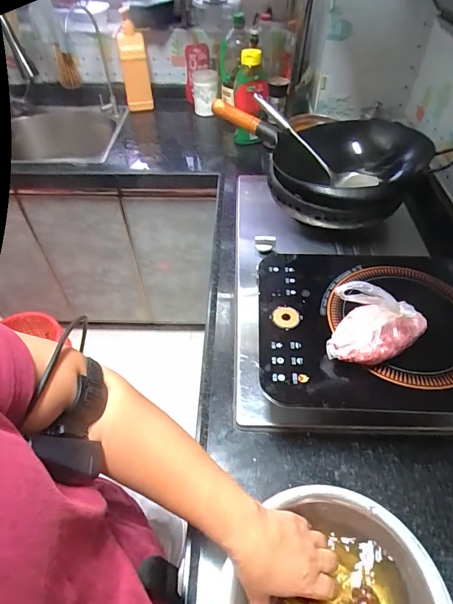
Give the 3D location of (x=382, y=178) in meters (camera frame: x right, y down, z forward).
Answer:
(0.331, -0.262, 0.803)

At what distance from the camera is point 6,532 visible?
0.200m

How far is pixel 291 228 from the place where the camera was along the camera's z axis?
55.97 inches

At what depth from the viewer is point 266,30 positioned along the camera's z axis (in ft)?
4.476

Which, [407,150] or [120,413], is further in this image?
[407,150]

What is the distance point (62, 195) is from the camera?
1159 mm

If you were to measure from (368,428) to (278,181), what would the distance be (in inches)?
21.01

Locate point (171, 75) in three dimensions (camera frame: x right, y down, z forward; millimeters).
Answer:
(-193, -788, 1318)

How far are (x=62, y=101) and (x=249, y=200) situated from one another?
79.2 centimetres

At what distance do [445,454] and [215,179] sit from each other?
839 mm

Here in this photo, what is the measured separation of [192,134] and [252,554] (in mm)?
1340

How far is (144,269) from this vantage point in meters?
1.402

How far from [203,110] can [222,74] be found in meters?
0.135

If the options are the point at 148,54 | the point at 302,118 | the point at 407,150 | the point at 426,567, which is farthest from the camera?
the point at 148,54

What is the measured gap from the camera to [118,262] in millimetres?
1375

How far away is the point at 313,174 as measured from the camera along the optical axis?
95.2 cm

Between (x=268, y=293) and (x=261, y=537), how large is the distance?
0.354 meters

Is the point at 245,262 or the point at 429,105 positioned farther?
the point at 245,262

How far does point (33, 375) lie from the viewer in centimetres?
30.6

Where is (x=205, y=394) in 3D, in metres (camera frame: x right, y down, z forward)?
(-0.033, 0.148, 0.605)

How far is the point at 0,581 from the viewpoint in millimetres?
186

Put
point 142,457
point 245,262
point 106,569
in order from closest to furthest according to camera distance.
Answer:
point 106,569 < point 142,457 < point 245,262

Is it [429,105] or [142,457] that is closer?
[142,457]
